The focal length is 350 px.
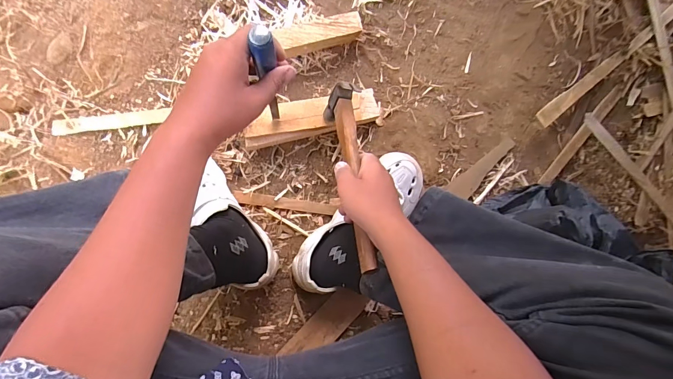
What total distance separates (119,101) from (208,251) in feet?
0.986

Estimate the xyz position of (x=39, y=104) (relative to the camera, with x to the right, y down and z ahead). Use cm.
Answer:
(-43.9, -12.5, 51.6)

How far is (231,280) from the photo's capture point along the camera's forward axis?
478mm

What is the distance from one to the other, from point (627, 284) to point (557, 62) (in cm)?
55.4

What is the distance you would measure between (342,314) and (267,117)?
0.363 meters

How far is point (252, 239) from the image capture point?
51.7 centimetres

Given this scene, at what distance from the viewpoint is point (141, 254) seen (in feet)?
0.882

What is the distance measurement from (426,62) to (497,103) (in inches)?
6.20

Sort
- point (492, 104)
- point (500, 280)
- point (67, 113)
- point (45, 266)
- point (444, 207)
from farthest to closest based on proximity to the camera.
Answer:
point (492, 104)
point (67, 113)
point (444, 207)
point (500, 280)
point (45, 266)

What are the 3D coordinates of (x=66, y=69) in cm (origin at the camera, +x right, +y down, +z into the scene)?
(-41.1, -18.2, 53.2)

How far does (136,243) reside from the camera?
10.65 inches

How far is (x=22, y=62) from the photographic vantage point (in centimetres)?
50.6

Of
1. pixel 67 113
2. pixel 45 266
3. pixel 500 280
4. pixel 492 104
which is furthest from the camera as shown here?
pixel 492 104

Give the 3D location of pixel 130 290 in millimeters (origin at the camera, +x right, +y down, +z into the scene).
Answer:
(-149, 73, 253)

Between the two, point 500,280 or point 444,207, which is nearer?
point 500,280

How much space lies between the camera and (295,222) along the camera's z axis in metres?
0.617

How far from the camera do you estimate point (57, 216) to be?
0.364 meters

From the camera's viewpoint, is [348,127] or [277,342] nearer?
[348,127]

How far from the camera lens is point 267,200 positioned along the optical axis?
60.3 centimetres

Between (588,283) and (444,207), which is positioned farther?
(444,207)

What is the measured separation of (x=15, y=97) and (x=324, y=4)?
509 mm

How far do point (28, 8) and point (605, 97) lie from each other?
100.2 centimetres

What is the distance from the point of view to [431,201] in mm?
473
